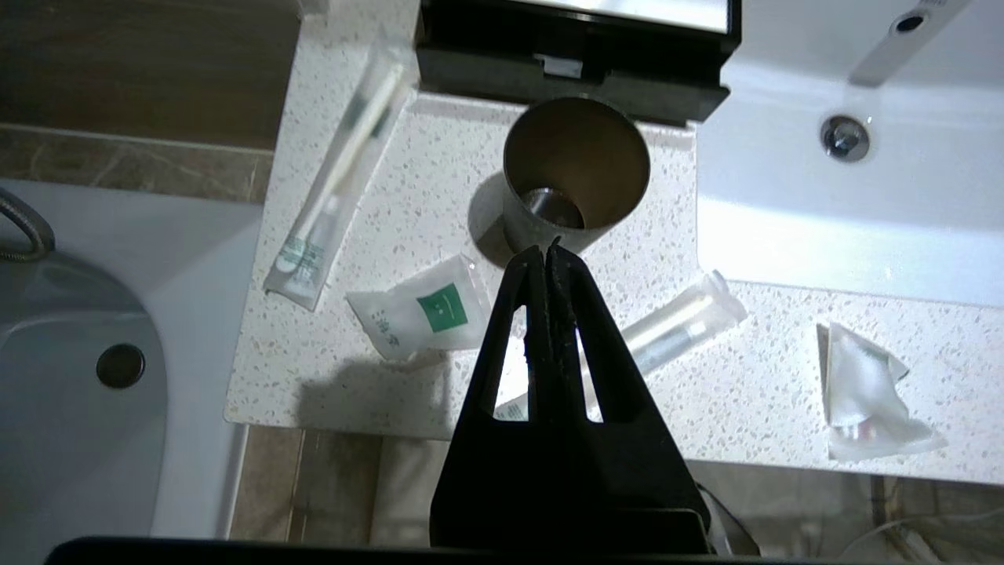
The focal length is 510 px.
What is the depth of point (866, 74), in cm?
56.1
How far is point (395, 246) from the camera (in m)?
0.36
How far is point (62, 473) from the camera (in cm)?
85.5
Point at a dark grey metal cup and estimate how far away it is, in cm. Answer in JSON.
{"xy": [576, 169], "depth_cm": 33.7}
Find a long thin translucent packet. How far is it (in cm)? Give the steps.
Location: (337, 176)
Endpoints: (289, 298), (403, 45)
Span in the image = sqrt((403 - 289)**2 + (298 - 45)**2) = 277 px
True span ~ 20.6 cm
Distance from the camera = focal length * true span / span in the image = 510 * 20.6 / 277 = 37.9 cm
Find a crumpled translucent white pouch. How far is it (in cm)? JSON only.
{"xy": [863, 397], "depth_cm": 34.7}
